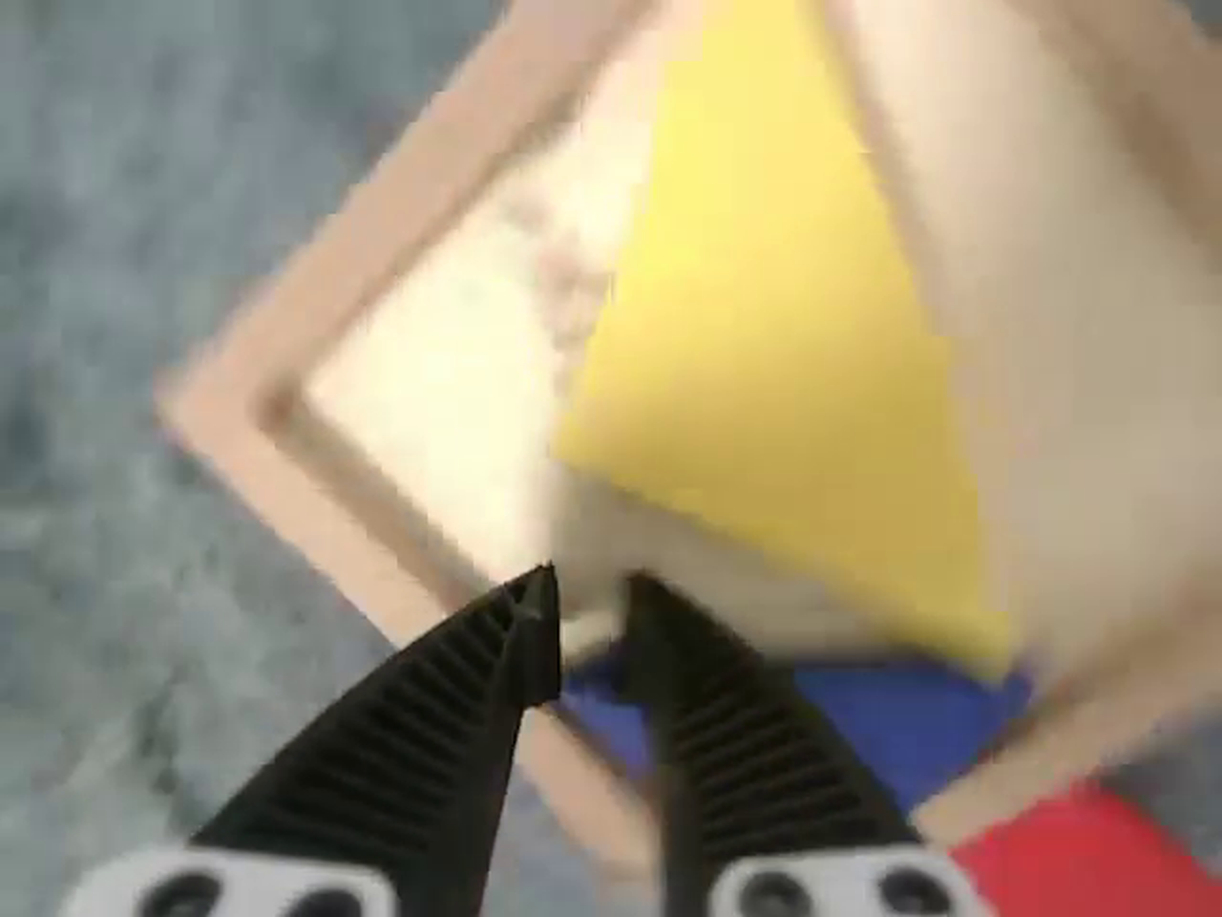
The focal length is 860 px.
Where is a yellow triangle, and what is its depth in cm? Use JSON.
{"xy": [760, 390], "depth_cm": 11.7}
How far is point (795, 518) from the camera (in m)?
0.123
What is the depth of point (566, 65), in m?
0.103
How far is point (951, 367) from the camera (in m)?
0.117
